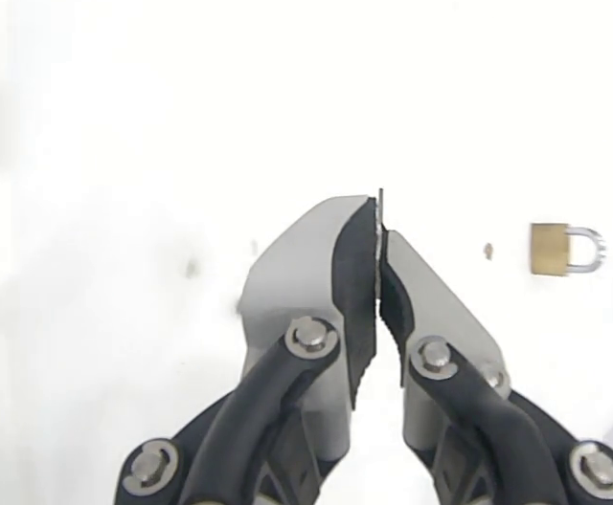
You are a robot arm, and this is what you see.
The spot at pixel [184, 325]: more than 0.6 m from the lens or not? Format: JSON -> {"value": false}
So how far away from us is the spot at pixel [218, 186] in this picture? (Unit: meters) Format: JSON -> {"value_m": 0.240}
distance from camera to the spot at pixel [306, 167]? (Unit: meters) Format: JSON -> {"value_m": 0.263}
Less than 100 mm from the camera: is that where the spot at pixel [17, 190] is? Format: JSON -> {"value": false}
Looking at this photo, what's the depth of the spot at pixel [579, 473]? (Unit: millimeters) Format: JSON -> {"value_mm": 65}
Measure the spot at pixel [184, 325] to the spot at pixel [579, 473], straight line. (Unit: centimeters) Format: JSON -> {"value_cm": 19.7}
